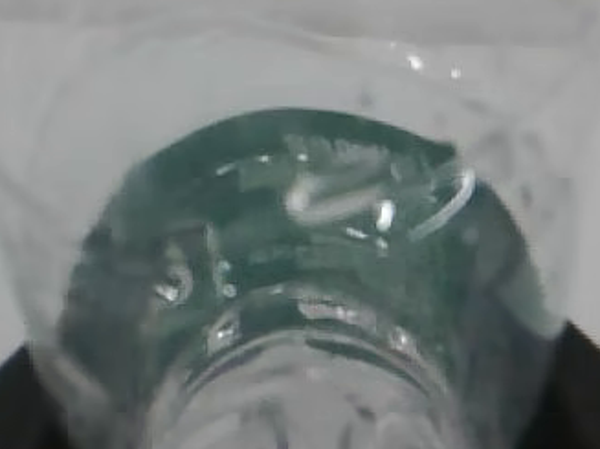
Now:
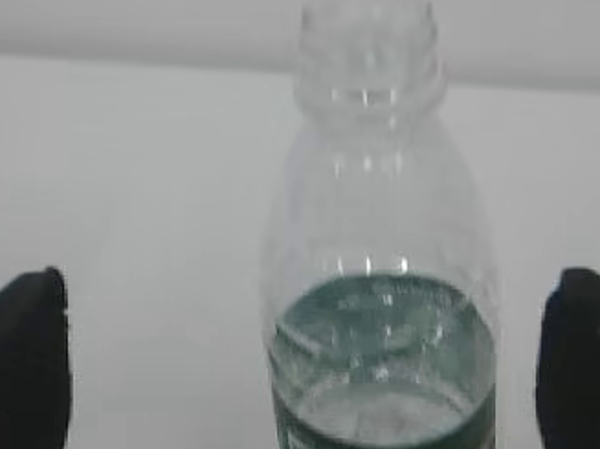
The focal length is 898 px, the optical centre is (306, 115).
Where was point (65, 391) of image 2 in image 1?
on the gripper
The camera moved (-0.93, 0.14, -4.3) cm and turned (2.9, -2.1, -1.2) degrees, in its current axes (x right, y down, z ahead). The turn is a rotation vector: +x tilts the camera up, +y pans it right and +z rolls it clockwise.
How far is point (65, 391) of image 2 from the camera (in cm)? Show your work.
Match in image 1: it moves with the camera, so can't triangulate
Estimated depth ≈ 11.6 cm
